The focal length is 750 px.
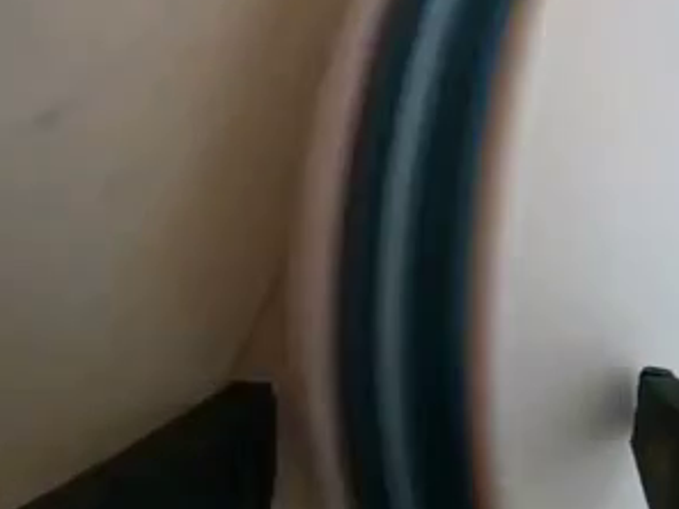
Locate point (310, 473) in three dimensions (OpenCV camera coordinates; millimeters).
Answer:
(-4, 31, 105)

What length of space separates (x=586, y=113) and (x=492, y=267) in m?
0.03

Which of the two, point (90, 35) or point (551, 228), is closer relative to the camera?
point (90, 35)

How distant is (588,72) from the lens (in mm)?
113

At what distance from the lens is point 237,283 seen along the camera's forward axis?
0.10 metres

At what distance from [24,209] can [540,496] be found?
84 mm

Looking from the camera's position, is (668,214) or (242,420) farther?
(668,214)

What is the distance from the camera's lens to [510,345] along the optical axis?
109 mm

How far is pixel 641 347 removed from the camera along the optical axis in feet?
0.40

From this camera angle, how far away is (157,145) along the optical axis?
9.6 centimetres

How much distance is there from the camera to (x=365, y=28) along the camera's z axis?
0.10m

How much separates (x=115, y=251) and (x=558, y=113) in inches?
2.62

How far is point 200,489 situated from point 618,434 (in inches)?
3.00

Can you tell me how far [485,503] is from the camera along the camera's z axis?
105 millimetres

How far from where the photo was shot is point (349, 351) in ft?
0.32

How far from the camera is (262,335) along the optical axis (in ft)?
0.34

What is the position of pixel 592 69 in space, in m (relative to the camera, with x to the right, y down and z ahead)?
(0.040, -0.029, 0.114)

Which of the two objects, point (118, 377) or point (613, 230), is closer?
point (118, 377)

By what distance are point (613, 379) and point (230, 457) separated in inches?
2.68

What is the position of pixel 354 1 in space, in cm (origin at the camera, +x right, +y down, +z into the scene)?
(0.2, -3.6, 10.7)

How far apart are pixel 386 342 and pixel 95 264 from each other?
3.7 centimetres
